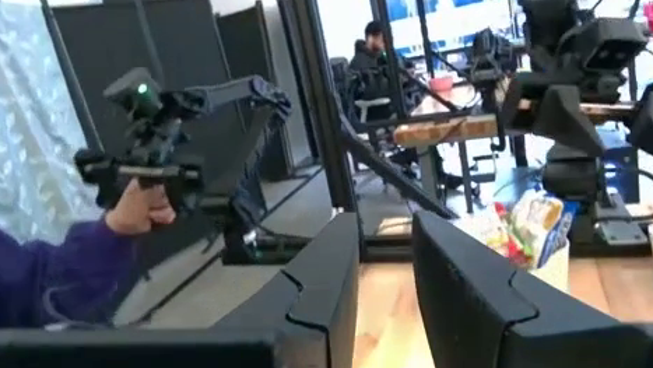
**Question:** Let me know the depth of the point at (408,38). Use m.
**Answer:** 4.320

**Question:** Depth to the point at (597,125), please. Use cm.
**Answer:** 45.8

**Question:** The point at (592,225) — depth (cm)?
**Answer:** 66.4

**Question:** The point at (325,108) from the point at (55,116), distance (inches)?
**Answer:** 92.1

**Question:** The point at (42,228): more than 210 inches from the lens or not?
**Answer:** no

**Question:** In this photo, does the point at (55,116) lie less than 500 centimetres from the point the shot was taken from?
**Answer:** yes

